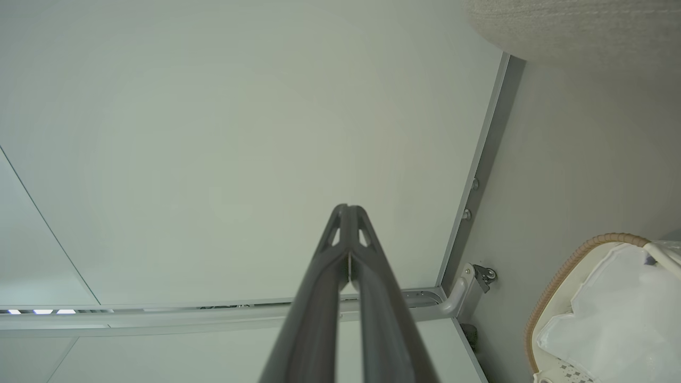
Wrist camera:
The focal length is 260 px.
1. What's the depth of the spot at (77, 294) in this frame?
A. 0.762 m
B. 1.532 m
A. 0.762 m
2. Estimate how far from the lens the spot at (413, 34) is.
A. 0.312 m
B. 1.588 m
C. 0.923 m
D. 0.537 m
D. 0.537 m
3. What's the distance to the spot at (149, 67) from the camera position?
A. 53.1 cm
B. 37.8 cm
A. 53.1 cm
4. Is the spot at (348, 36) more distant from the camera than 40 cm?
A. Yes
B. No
A. Yes
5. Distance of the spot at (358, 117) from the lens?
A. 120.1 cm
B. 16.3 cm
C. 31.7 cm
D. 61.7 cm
D. 61.7 cm
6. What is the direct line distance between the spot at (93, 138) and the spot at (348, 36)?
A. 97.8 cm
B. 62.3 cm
B. 62.3 cm
